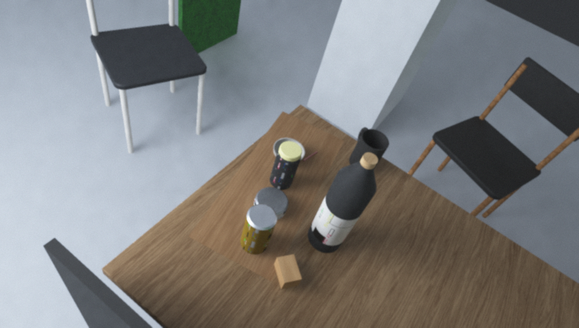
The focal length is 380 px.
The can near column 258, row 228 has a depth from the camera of 32 in.
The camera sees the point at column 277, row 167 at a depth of 38 in.
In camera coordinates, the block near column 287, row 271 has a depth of 33 in.
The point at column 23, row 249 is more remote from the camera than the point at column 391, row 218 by 21 in.
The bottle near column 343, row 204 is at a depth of 31 in.
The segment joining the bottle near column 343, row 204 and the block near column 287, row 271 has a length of 8 in.
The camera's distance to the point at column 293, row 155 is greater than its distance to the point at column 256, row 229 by 5 in.
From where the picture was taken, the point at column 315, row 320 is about 33 in away.
